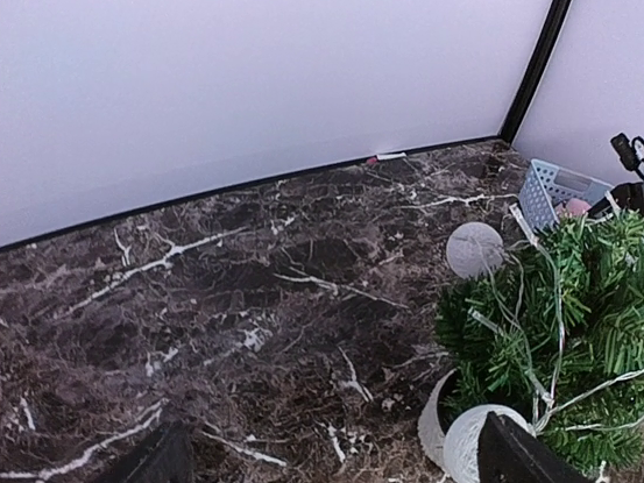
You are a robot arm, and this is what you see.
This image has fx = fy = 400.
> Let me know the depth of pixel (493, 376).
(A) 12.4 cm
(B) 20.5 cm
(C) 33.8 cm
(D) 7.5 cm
(B) 20.5 cm
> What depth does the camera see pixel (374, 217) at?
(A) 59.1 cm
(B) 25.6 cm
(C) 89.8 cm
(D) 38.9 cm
(A) 59.1 cm
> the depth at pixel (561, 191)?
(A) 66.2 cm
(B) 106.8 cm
(A) 66.2 cm
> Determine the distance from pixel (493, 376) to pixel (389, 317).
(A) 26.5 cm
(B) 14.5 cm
(A) 26.5 cm
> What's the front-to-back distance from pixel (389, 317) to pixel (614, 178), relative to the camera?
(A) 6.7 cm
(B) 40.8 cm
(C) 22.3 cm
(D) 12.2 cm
(C) 22.3 cm
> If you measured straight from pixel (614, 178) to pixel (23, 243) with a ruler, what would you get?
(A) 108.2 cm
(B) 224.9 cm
(A) 108.2 cm
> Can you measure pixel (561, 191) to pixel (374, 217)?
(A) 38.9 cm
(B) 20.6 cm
(A) 38.9 cm
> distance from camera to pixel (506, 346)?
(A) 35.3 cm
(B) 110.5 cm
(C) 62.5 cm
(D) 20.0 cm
(D) 20.0 cm
